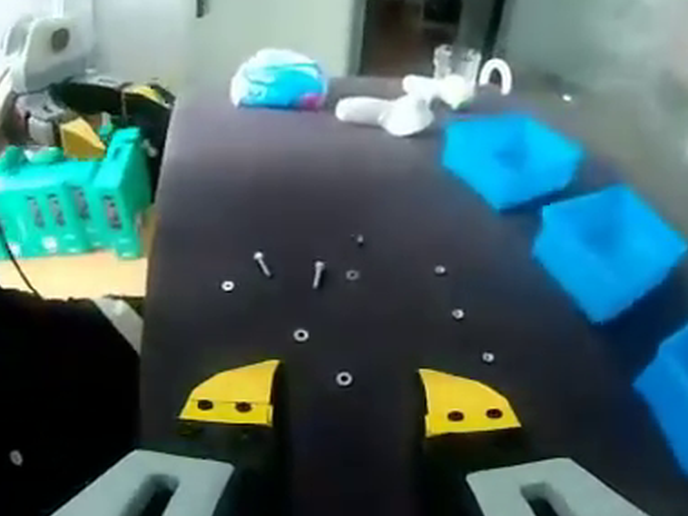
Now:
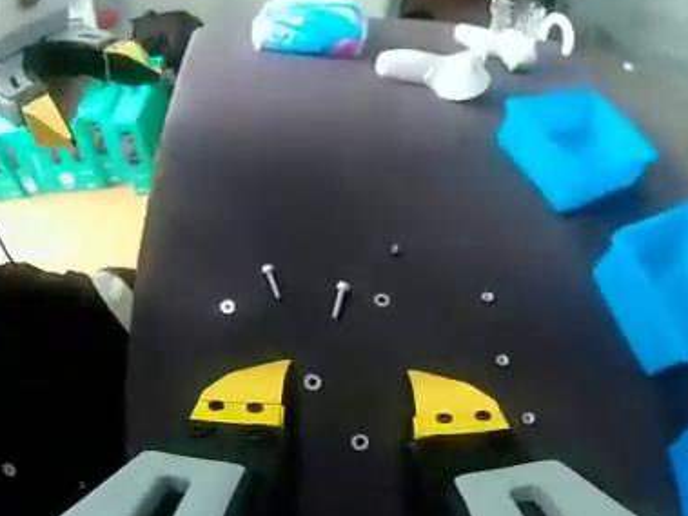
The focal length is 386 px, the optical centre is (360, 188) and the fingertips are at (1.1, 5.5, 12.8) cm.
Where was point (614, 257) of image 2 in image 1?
[549, 232]
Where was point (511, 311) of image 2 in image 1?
[466, 289]
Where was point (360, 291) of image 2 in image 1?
[334, 268]
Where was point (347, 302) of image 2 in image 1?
[325, 278]
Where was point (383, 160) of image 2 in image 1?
[348, 182]
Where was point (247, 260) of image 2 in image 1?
[242, 258]
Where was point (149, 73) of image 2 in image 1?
[161, 112]
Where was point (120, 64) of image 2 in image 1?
[137, 103]
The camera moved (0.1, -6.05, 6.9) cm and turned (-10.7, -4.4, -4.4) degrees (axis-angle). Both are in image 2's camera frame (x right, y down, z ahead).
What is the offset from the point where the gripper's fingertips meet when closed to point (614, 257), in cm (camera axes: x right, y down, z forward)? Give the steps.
Match in image 1: (549, 232)
Lens distortion: too large to triangulate
Depth ≈ 25.3 cm
Right of the camera ≈ 20.0 cm
Down from the camera ≈ 5.4 cm
Offset = (right, down, depth) − fingertips = (20.0, 5.4, 25.3) − (1.1, 5.5, 12.8) = (18.9, -0.1, 12.5) cm
Between the fingers? no
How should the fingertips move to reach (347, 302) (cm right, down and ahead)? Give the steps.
Match in image 1: (325, 278)
Lens distortion: small
With the camera's turn undone = (325, 278) rotated by (10.7, 4.4, 4.4) degrees = (351, 202)
Shift in y = 202 − 302 = -100 px
Pixels from centre = 202 − 188 = 14 px
Depth = (focal length × move down − pixels from centre × move ahead) / shift = (386 × (-6.05) − 14 × 6.9) / (-100) = (-2335.3 − 96.6) / (-100) = -2431.9 / (-100) = 24.3 cm
Right of the camera ≈ -0.8 cm
Down from the camera ≈ 7.4 cm
Offset = (right, down, depth) − fingertips = (-0.8, 7.4, 24.3) − (1.1, 5.5, 12.8) = (-1.9, 1.9, 11.5) cm
Between the fingers? no
